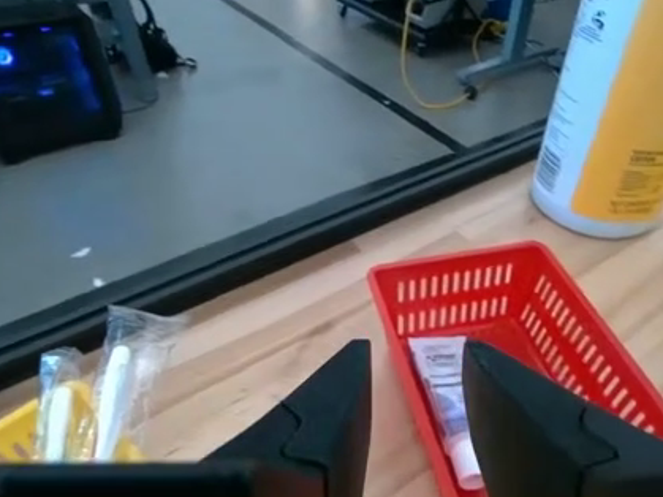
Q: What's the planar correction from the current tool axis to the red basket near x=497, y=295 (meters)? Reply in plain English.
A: The sideways and vertical offset from the gripper's axis to the red basket near x=497, y=295 is 0.068 metres to the right and 0.065 metres down.
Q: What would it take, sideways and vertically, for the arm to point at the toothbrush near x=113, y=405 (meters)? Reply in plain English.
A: Centering the claw on the toothbrush near x=113, y=405 means moving it 0.120 metres to the left and 0.069 metres down.
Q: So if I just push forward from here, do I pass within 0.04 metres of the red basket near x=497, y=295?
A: No
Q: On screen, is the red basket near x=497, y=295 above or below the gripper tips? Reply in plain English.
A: In the picture, the red basket near x=497, y=295 is above the gripper tips.
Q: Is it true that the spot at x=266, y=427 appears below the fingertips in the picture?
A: Yes.
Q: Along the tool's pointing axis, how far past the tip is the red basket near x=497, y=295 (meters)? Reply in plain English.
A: Moving straight along its axis, the tool tip reaches the level of the red basket near x=497, y=295 after 0.205 metres.
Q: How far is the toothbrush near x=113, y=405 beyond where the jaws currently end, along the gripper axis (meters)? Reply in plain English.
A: Along the gripper's pointing direction, the toothbrush near x=113, y=405 lies ahead of the fingertips by 0.087 metres.
